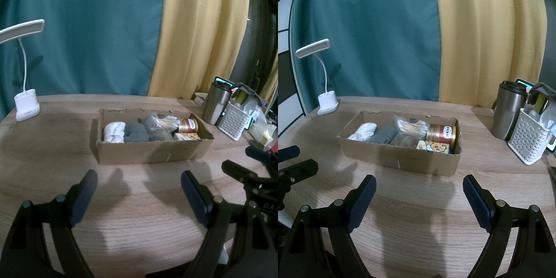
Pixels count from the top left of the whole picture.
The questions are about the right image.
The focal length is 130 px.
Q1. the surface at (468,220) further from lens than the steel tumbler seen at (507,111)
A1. Nope

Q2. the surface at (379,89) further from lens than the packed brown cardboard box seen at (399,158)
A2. Yep

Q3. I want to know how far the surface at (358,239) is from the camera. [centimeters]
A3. Around 15.3 cm

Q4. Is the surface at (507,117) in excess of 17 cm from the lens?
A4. Yep

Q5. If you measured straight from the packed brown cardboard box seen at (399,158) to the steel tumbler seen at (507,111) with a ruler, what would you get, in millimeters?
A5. Around 297 mm

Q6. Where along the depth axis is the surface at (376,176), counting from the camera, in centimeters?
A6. Around 25.8 cm

